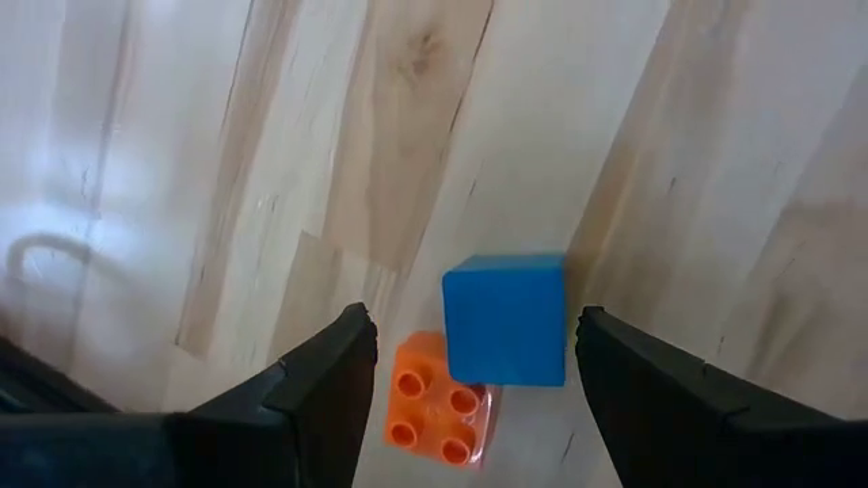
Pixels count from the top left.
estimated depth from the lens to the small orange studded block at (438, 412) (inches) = 5.1
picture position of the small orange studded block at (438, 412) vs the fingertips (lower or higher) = lower
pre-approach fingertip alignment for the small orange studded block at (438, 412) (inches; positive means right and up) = (-0.4, -1.3)
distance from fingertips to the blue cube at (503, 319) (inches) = 0.3
